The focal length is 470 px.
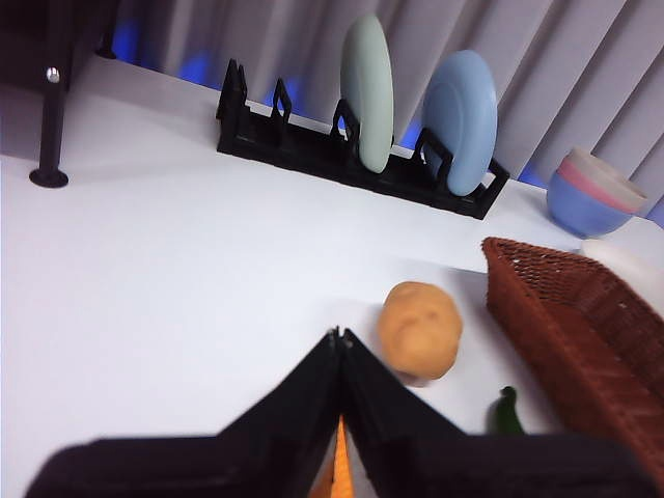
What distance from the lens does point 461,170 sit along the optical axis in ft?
2.105

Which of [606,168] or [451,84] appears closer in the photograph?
[451,84]

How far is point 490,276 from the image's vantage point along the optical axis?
46.6cm

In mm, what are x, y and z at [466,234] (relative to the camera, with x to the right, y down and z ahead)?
(171, -20, 637)

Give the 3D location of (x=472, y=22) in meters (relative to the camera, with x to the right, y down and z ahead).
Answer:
(0.212, -0.364, 0.758)

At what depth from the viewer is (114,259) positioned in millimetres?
349

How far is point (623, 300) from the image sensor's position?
49.5cm

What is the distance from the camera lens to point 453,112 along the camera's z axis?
24.74 inches

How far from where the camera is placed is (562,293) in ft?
1.730

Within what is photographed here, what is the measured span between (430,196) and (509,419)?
372 millimetres

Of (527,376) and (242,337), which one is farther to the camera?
(527,376)

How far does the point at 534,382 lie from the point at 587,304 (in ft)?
0.522

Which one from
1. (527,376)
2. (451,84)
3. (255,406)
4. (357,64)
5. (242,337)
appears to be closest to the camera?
(255,406)

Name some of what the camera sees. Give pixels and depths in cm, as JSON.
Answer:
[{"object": "potato", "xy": [420, 328], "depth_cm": 33.0}]

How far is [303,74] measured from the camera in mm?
747

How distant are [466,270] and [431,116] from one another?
0.267 meters

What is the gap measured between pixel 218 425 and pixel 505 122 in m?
0.790

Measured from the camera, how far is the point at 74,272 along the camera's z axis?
1.068ft
